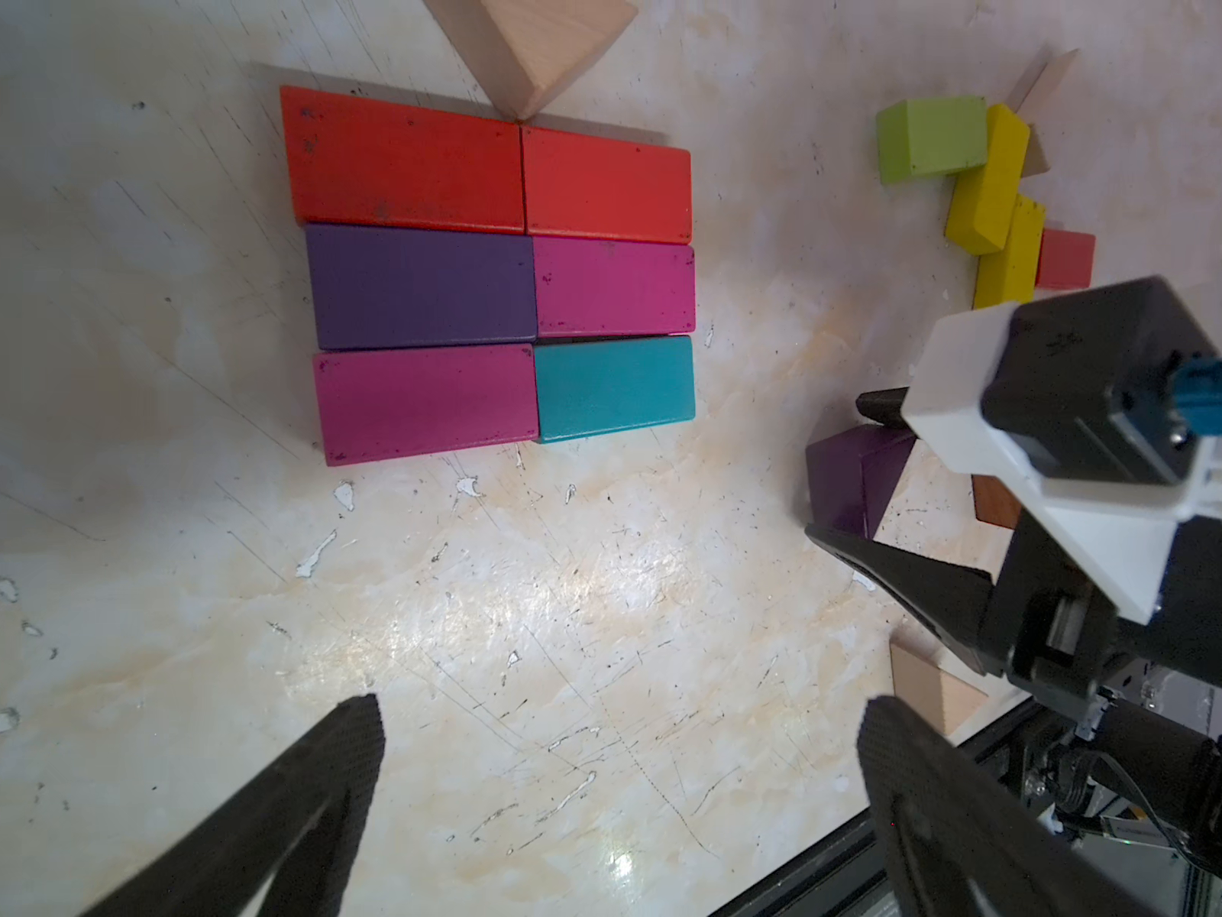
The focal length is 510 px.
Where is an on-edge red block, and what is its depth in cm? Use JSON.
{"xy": [387, 163], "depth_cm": 13.6}
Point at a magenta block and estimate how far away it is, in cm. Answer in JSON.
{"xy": [433, 399], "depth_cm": 14.8}
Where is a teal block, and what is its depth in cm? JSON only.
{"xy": [611, 387], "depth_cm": 17.3}
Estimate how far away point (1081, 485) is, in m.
0.12
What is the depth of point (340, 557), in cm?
15.5
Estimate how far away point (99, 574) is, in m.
0.13
